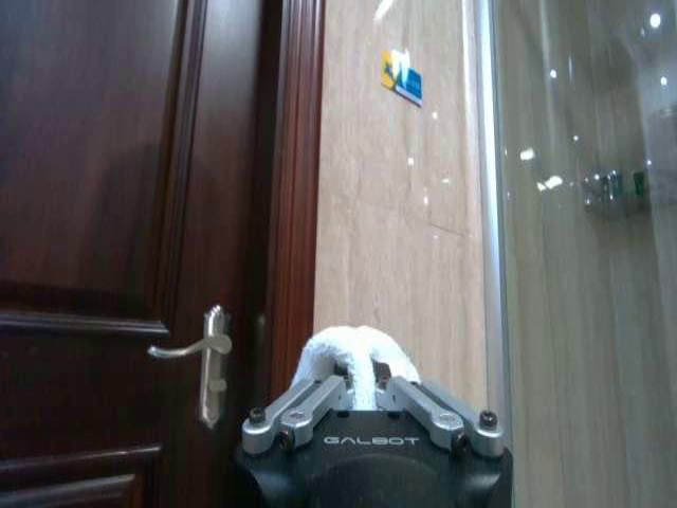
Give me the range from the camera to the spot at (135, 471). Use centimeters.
Roughly 49 cm.
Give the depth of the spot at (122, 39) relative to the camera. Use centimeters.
Depth: 52 cm.
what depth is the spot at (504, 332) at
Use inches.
Depth: 31 in.
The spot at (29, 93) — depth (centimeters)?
Approximately 46 cm.
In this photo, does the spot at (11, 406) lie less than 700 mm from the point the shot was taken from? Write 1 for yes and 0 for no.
1
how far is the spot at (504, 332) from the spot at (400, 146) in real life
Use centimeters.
39 cm or so.
